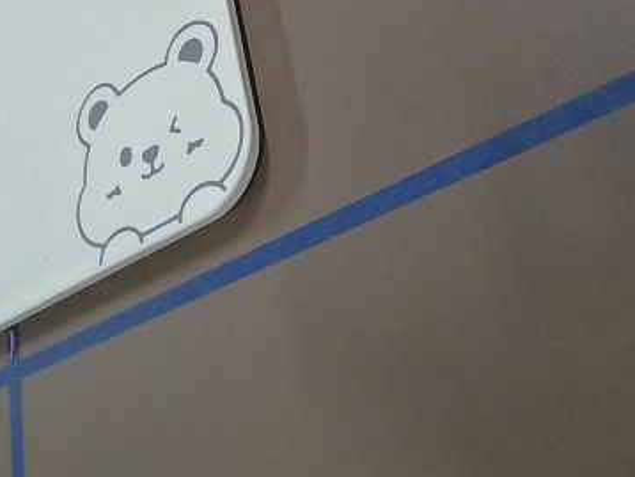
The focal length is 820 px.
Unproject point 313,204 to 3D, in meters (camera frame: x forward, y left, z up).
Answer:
(0.335, 0.002, 0.014)

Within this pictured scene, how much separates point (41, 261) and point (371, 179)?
0.206 metres

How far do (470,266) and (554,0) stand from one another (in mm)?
99

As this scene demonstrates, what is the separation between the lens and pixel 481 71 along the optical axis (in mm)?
299

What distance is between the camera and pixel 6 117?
484 mm

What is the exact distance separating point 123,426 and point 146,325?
0.046 m

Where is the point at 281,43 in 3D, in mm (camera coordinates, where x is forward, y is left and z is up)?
(362, 16, 88)

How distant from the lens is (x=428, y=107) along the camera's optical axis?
310mm

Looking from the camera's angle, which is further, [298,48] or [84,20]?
[84,20]

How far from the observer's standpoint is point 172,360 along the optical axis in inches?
14.46

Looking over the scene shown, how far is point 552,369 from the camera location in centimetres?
26.7

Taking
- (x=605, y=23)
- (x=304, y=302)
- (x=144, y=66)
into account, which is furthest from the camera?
(x=144, y=66)

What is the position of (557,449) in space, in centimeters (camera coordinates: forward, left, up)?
(26.2, -7.4, -6.5)

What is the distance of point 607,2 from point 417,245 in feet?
0.350

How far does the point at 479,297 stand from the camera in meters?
0.286

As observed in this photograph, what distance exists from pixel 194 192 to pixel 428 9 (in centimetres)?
13.5

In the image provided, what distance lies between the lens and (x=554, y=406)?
26.4cm

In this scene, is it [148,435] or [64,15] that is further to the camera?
[64,15]

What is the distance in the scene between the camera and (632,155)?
0.262 metres

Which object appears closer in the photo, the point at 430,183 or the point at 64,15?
the point at 430,183

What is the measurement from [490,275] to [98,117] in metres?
0.241

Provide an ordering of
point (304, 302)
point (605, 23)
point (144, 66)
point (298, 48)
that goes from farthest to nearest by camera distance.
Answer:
1. point (144, 66)
2. point (298, 48)
3. point (304, 302)
4. point (605, 23)

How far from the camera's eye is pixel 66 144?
44.2cm
